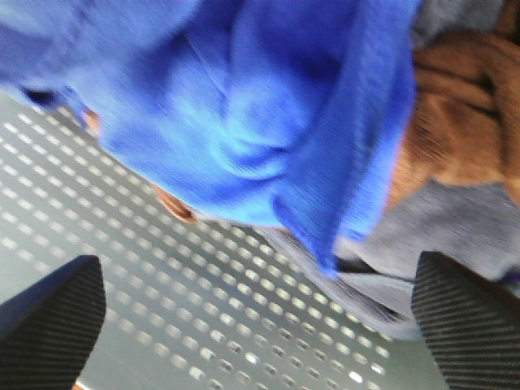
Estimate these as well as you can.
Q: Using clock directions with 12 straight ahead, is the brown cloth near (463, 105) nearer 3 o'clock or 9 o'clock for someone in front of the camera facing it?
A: 9 o'clock.
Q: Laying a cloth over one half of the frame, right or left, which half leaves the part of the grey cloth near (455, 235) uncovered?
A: Left.
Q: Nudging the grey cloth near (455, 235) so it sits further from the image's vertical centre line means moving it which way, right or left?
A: Right.
